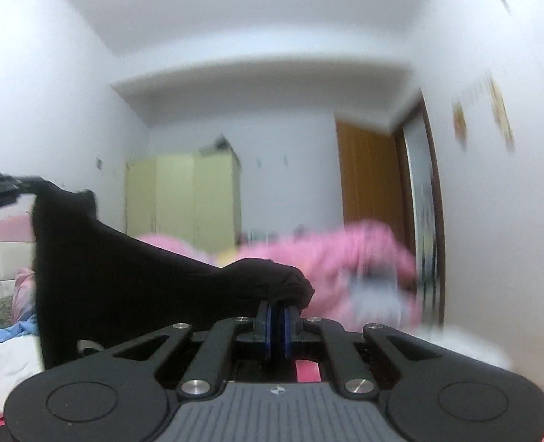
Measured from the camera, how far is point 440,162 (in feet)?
5.81

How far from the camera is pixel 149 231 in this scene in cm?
233.9

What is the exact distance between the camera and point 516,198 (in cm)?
100.4

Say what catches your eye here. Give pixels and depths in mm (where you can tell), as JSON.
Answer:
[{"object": "pale yellow-green wardrobe", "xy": [183, 199], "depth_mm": 2360}, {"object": "black garment", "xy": [130, 267]}, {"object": "heaped pink quilt", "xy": [337, 267], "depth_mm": 885}, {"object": "orange-brown wooden door", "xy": [371, 177], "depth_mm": 2475}]

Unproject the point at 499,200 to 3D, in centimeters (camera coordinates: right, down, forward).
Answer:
(123.6, -13.5, 115.0)

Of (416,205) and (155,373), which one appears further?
(416,205)

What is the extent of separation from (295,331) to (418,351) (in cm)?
4.1

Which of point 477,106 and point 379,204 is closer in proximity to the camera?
point 477,106

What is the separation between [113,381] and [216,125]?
3.00 metres

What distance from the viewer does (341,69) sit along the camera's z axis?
2143 millimetres

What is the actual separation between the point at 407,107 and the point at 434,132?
0.54m

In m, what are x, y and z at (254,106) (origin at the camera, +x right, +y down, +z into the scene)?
(-0.190, -1.222, 2.801)

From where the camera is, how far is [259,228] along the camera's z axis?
2715mm

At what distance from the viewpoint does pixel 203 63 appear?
77.57 inches

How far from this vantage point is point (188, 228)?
7.695ft

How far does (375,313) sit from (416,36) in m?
2.23

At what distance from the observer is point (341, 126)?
2426 millimetres

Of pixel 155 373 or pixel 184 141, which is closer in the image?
pixel 155 373
